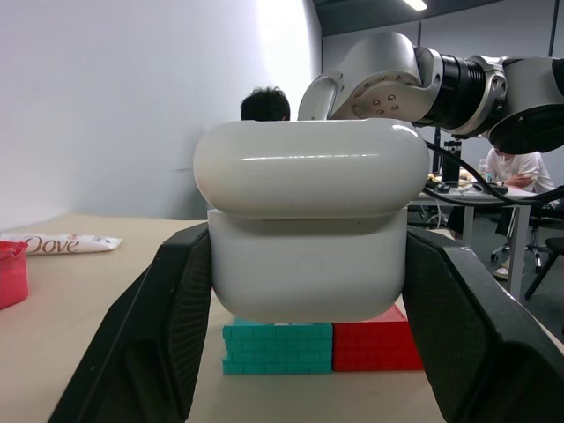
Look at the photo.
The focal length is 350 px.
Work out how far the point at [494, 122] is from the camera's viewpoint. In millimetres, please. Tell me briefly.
The point at [494, 122] appears at a camera distance of 294 millimetres.
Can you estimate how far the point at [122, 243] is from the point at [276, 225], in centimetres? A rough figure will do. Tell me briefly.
The distance from the point at [276, 225] to the point at [122, 243] is 63 centimetres.
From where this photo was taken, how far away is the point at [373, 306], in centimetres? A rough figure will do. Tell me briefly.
The distance from the camera to the point at [373, 306] is 8 centimetres.
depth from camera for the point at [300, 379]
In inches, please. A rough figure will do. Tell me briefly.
Looking through the camera, the point at [300, 379] is about 9 inches away.
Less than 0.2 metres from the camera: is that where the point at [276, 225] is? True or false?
True
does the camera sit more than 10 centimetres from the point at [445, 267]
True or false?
False
